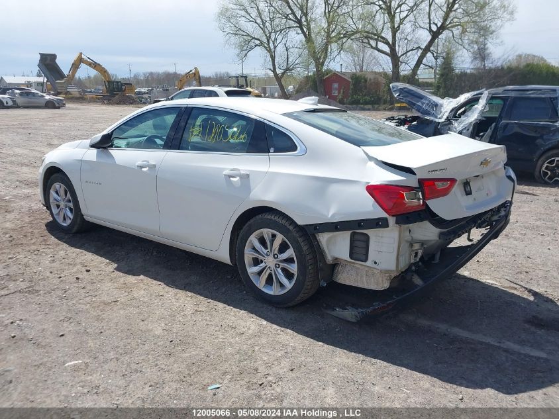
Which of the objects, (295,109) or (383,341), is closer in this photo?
(383,341)

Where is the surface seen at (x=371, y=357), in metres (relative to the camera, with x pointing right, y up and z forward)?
(0.64, -1.02, 3.45)

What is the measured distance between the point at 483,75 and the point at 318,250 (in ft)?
139

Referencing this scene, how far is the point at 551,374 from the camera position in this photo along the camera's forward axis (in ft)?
10.6

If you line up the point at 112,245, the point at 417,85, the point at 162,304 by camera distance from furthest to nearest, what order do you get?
the point at 417,85 > the point at 112,245 > the point at 162,304

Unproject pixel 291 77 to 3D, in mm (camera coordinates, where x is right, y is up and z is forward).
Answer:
(1201, 13635, 51593)

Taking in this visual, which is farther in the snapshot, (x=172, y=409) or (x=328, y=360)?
(x=328, y=360)

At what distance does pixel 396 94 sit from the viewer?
11.5 meters

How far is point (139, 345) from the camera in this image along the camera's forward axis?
3557 millimetres

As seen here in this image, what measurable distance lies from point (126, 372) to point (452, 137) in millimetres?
3336

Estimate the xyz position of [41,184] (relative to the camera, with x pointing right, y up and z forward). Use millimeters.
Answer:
(-2939, 311, 6158)

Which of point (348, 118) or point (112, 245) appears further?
point (112, 245)

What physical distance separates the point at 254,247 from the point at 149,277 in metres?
1.26

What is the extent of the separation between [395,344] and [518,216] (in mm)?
4427

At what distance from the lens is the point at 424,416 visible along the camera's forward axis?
283 centimetres

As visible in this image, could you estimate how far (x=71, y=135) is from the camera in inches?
687

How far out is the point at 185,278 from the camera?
4797 millimetres

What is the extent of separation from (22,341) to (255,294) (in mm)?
1790

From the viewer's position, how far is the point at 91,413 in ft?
9.26

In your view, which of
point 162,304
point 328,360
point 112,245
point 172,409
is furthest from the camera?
point 112,245

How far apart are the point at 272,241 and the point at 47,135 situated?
1582 centimetres

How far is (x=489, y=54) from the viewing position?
136 ft

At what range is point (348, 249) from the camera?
367cm
